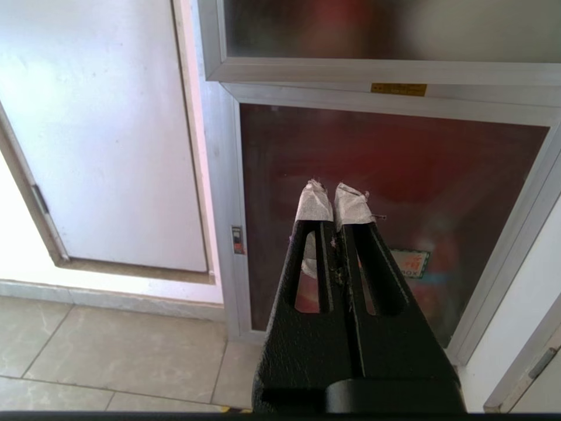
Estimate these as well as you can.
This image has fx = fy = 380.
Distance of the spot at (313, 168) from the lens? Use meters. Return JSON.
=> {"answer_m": 0.750}
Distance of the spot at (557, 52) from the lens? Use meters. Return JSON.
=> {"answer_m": 0.580}
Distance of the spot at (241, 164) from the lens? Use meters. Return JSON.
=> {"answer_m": 0.768}
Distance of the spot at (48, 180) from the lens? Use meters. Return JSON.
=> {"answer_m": 1.172}
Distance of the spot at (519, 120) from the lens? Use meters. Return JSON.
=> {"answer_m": 0.626}
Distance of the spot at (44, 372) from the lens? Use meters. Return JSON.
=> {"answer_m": 1.250}
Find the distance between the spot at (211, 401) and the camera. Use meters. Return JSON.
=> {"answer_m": 1.170}
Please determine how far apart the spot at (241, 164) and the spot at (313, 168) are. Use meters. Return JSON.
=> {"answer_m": 0.146}
